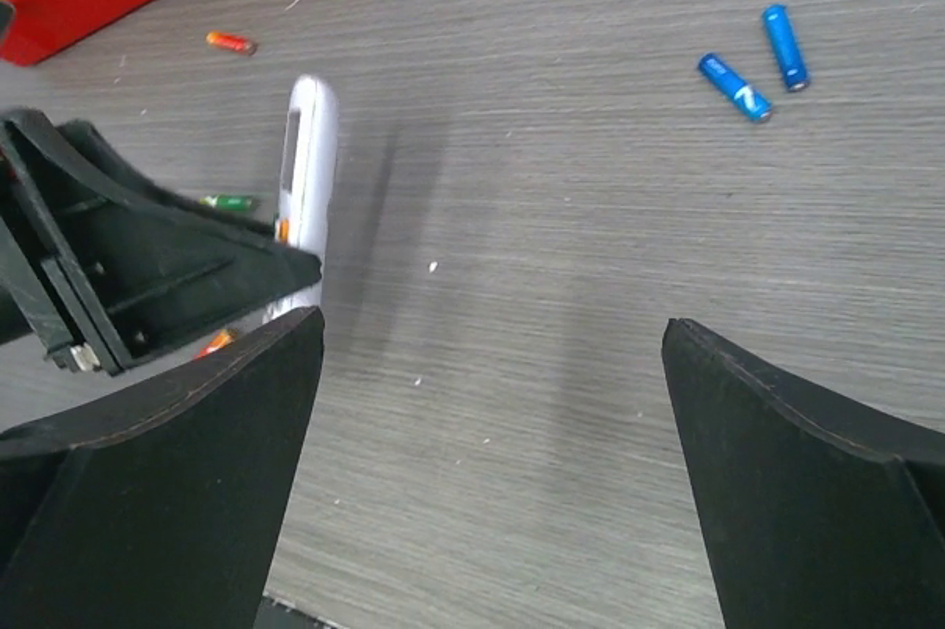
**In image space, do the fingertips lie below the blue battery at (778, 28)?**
Yes.

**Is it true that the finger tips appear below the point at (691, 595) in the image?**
No.

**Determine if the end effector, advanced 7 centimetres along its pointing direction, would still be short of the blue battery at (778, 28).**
yes

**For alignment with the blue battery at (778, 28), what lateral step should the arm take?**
About 12.9 centimetres to the right, I think.

